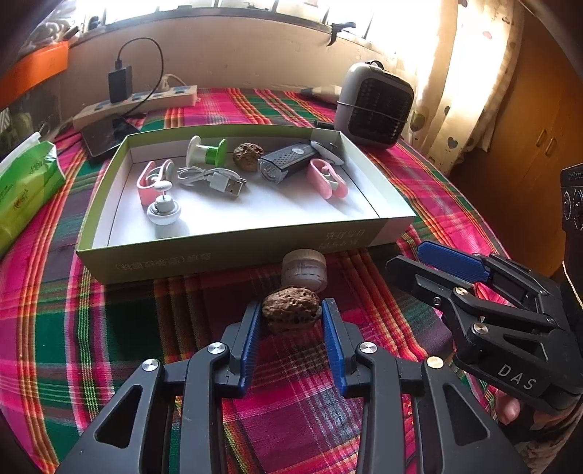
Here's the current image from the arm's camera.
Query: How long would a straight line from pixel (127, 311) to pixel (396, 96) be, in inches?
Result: 15.5 inches.
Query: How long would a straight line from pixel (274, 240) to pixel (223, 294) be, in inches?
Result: 1.8 inches.
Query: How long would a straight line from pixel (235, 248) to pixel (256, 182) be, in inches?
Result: 3.8 inches.
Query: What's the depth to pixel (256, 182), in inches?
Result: 7.8 inches.
